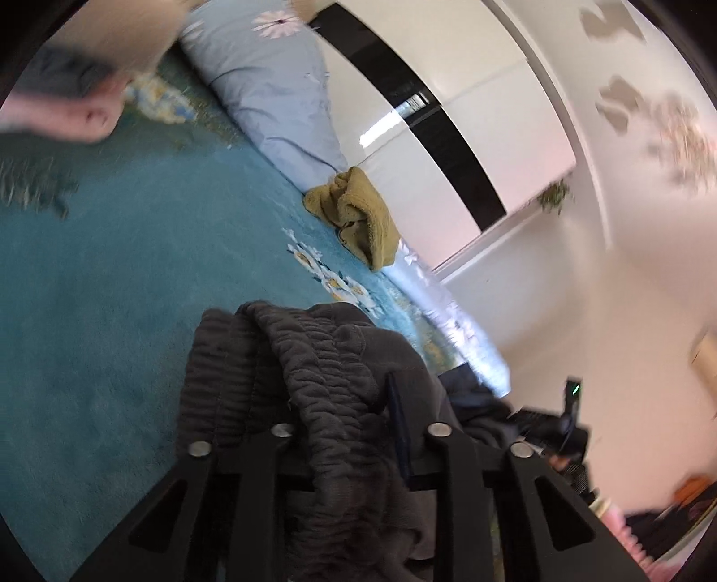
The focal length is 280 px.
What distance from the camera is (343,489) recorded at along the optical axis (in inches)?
2.55

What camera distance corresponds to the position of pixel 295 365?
0.09 metres

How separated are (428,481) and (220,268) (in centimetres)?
22.4

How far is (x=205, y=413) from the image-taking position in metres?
0.09

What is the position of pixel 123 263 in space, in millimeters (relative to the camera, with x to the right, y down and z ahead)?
(-150, -29, 129)

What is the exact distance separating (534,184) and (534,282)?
3.934 ft

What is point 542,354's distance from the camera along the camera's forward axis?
213.5cm

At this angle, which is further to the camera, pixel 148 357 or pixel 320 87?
pixel 320 87

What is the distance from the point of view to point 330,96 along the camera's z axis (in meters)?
1.37

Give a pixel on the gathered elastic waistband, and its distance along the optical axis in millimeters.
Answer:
(314, 358), 93 millimeters

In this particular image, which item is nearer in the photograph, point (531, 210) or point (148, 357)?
point (148, 357)

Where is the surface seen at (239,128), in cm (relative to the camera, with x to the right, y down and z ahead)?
(-27.7, -42.8, 51.1)

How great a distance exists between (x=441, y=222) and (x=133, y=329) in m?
2.09

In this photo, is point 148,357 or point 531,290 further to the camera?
point 531,290

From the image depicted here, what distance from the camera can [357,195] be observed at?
487 millimetres

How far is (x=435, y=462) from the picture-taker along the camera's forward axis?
0.207 ft

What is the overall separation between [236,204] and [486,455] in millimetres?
355

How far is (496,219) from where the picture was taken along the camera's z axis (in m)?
1.93
